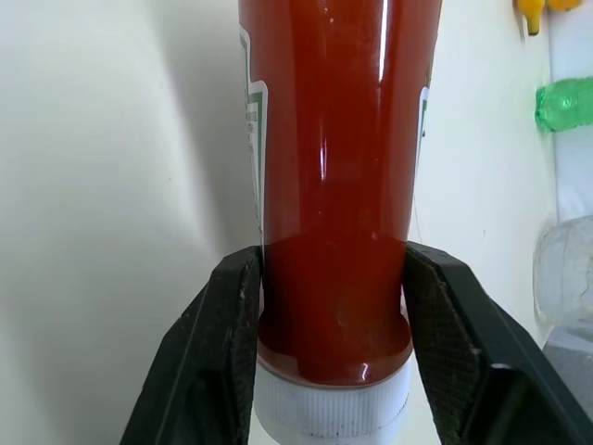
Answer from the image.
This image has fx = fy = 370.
how far between the surface at (464, 345) and the surface at (168, 72)
Report lengths in millimetres. A rough figure will do. Answer: About 116 mm apart.
What's the z-distance of the surface at (499, 326) from the camera in millimetres? A rough figure will do. Answer: It's roughly 62 mm from the lens.
Camera-to-surface at (360, 221) range in millimetres? A rough figure will do. Answer: Approximately 76 mm.
Estimate how far from the lens the surface at (247, 269) is. Report lengths in millimetres. A rough figure will do. Answer: The camera is 81 mm from the surface at (247, 269).
What's the 3D distance the surface at (352, 216) to the surface at (247, 269) in millimetres? A rough figure will do. Answer: roughly 25 mm
Camera-to-surface at (352, 216) range in millimetres? A rough figure will do. Answer: Maybe 76 mm.
